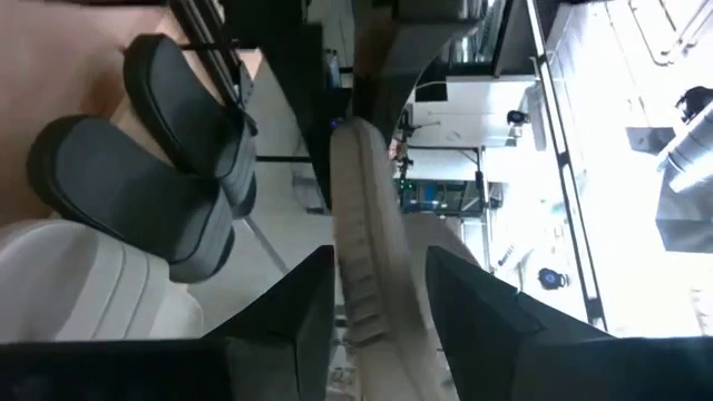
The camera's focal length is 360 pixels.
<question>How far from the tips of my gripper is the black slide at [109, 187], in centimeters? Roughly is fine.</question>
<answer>29 centimeters</answer>
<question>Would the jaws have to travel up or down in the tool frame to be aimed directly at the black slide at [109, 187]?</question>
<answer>down</answer>
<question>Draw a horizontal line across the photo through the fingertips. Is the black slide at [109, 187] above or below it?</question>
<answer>above</answer>
